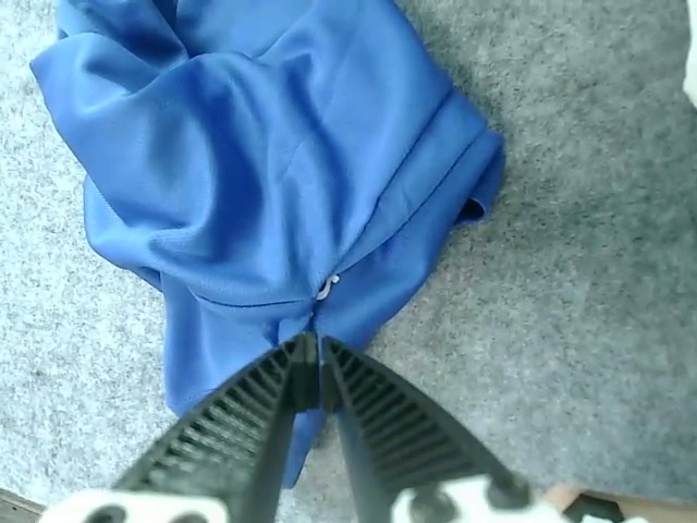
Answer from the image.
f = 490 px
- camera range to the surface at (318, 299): 18 cm
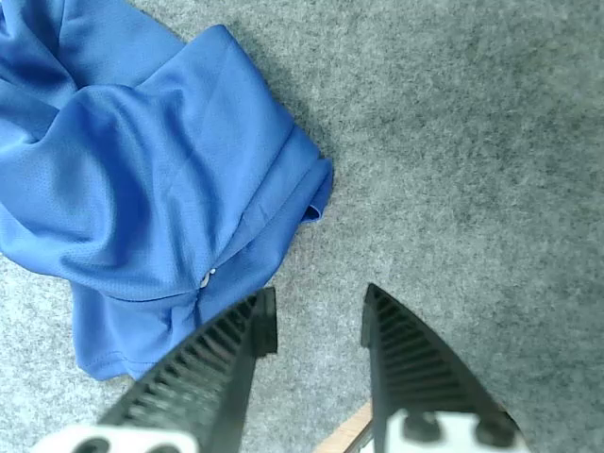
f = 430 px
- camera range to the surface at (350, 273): 24 cm
